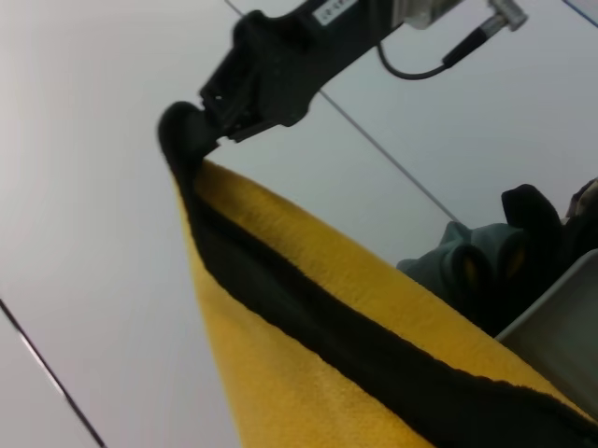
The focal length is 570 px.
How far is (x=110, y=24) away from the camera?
0.641 meters

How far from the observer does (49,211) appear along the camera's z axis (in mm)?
526

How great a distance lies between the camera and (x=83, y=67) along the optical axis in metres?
0.609

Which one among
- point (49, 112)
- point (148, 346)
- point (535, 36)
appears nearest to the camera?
point (148, 346)

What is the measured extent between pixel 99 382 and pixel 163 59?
350 millimetres

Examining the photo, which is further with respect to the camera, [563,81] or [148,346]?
[563,81]

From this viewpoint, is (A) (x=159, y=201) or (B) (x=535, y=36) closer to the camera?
(A) (x=159, y=201)

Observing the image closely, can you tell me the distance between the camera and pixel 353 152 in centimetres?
58.3

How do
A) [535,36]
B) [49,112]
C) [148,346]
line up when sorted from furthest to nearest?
1. [535,36]
2. [49,112]
3. [148,346]

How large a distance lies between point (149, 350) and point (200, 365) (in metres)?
0.044

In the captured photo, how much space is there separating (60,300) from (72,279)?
2.0 cm

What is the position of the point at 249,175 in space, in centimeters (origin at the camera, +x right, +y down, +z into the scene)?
(-4.2, -5.0, 55.9)

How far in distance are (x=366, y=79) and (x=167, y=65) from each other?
0.218 meters

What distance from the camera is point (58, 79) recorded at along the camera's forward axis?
599mm

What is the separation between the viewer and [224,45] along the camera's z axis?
25.29 inches

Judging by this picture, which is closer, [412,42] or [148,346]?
[148,346]

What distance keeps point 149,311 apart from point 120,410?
82mm

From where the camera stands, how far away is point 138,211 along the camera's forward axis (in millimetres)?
531

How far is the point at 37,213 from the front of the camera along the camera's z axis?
0.524m

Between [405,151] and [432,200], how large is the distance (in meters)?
0.061

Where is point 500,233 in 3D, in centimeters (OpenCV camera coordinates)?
(12.3, 0.4, 34.1)

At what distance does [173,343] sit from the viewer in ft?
1.566

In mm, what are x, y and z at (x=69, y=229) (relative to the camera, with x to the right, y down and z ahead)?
(-201, 2, 517)
